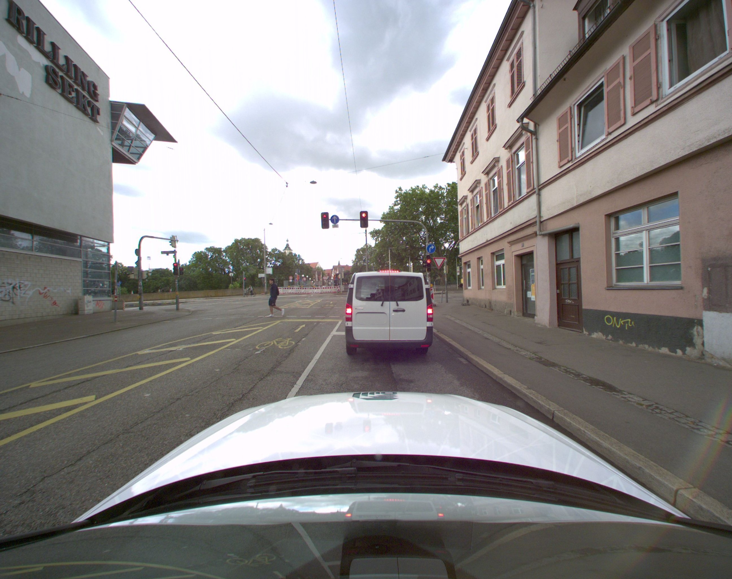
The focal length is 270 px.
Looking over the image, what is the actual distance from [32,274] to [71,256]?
9.77ft

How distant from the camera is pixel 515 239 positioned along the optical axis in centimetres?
1091

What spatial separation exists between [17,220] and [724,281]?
23181 millimetres

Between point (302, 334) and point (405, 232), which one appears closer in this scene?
point (302, 334)

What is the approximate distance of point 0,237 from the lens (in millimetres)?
12393

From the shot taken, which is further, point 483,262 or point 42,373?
point 483,262

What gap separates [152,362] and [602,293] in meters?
10.6

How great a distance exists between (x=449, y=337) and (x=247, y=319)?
8.98 metres

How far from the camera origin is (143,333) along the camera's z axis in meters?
9.97

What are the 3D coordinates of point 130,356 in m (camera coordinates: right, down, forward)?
(-5.43, 1.53, 6.18)

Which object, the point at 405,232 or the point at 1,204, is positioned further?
the point at 405,232

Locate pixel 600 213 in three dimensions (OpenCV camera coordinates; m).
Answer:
(5.83, -1.86, 6.96)

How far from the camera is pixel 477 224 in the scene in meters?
16.0

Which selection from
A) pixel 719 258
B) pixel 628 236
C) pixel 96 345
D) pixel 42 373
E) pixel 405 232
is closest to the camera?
pixel 719 258

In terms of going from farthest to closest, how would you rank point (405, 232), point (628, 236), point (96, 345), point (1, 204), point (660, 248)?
point (405, 232) → point (1, 204) → point (96, 345) → point (628, 236) → point (660, 248)

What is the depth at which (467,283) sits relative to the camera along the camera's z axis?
1890 centimetres

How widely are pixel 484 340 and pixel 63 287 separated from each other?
73.0ft

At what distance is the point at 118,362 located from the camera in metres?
5.72

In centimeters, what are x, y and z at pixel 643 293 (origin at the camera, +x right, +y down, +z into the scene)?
(588, 12, 593)

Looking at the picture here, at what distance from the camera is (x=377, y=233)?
1810 inches

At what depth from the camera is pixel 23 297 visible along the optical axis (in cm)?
1338

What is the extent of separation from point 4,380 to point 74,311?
16069mm

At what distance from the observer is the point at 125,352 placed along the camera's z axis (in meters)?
6.68
